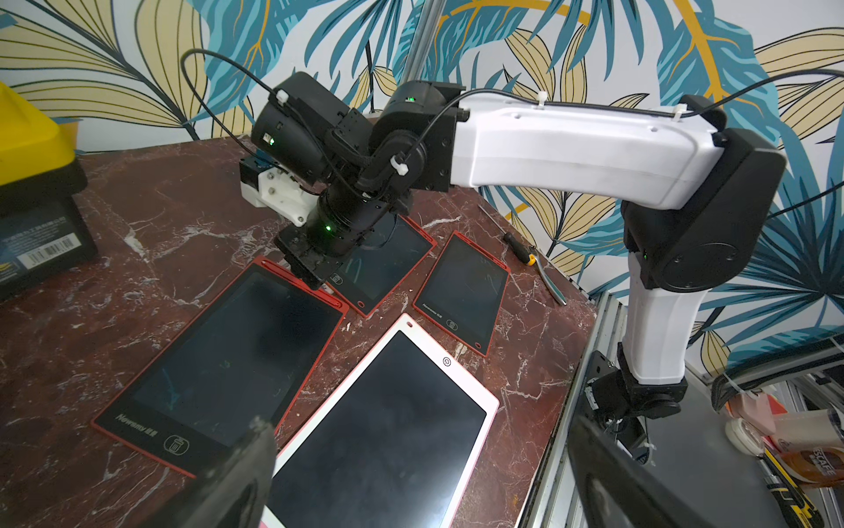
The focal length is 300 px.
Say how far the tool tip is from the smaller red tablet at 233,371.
315 millimeters
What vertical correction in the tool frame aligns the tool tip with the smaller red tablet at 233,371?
158 millimeters down
